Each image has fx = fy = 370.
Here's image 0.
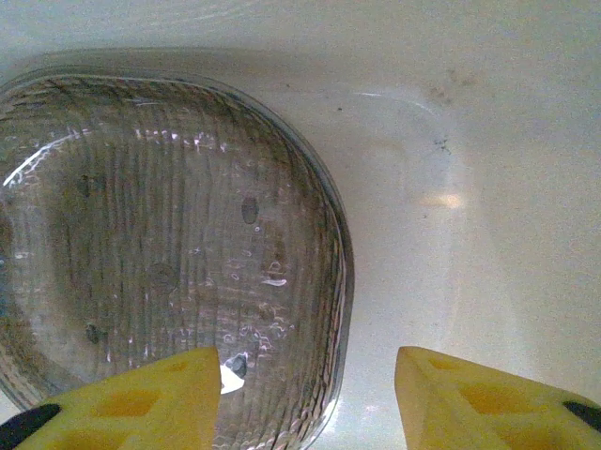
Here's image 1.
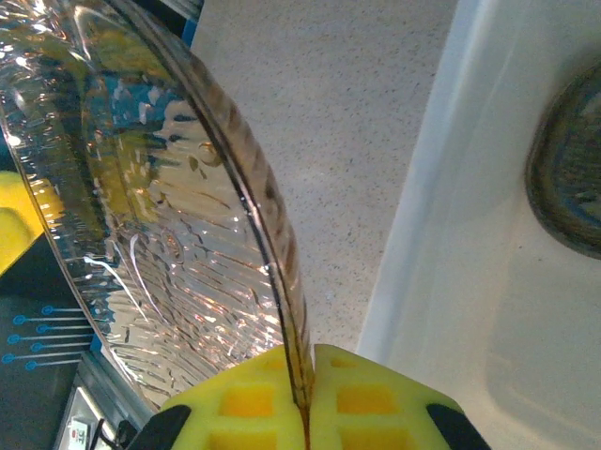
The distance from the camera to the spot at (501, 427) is 28.3 centimetres.
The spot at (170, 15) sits 71.3 centimetres from the camera.
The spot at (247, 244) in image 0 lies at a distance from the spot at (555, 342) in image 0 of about 13.3 centimetres.
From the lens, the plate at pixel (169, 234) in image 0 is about 14.3 centimetres away.
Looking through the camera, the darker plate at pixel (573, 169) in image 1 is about 25.9 centimetres away.
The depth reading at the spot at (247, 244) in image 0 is 14.1 centimetres.
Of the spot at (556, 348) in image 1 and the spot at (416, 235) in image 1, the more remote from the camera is the spot at (556, 348) in image 1.
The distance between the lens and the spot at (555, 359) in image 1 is 27.0 centimetres.
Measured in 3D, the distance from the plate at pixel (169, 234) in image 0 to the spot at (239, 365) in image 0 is 6.0 centimetres.
